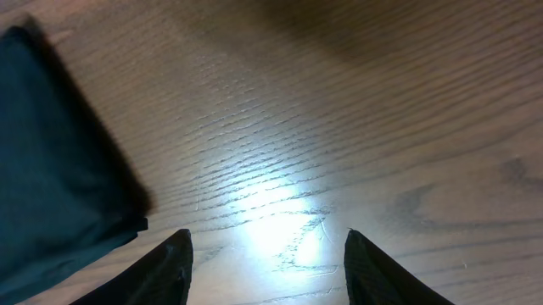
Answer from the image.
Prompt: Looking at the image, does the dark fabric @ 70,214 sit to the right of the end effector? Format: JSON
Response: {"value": false}

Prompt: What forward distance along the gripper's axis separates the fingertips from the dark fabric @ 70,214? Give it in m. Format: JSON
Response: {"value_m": 0.086}

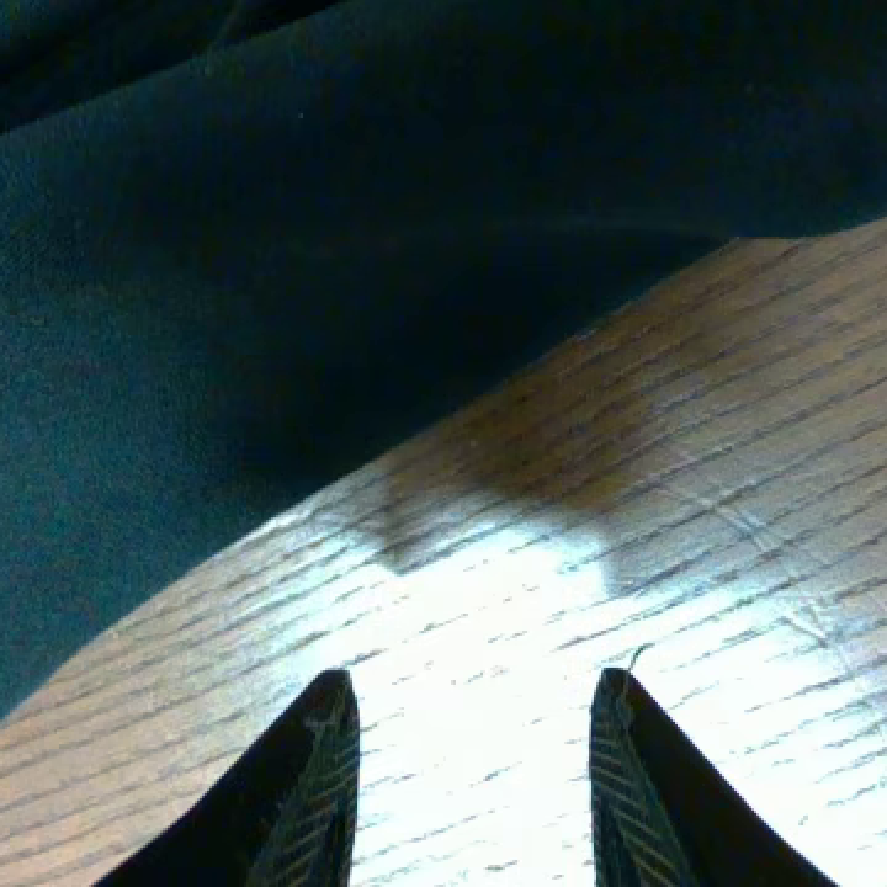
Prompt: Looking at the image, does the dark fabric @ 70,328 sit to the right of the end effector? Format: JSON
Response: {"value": false}

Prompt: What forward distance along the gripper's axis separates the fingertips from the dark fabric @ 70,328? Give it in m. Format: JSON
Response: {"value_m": 0.028}

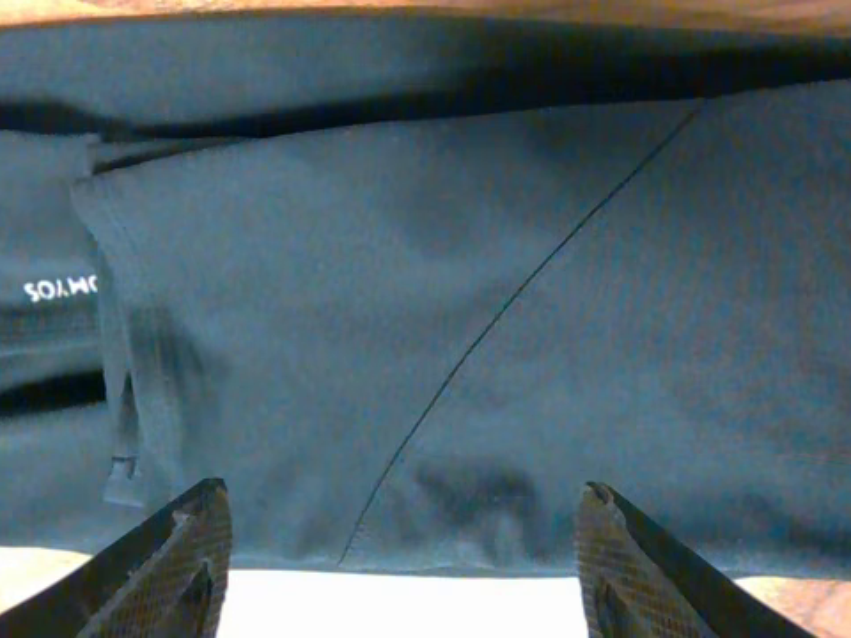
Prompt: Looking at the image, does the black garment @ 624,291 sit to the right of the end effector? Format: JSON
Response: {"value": true}

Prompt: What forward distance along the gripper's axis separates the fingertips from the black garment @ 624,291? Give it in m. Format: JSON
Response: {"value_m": 0.096}

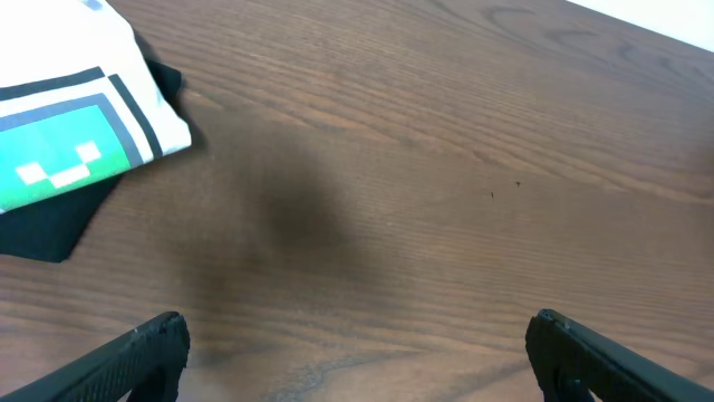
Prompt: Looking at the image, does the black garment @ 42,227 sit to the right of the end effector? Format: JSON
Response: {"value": false}

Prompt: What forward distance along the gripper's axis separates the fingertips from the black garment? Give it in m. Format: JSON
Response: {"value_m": 0.115}

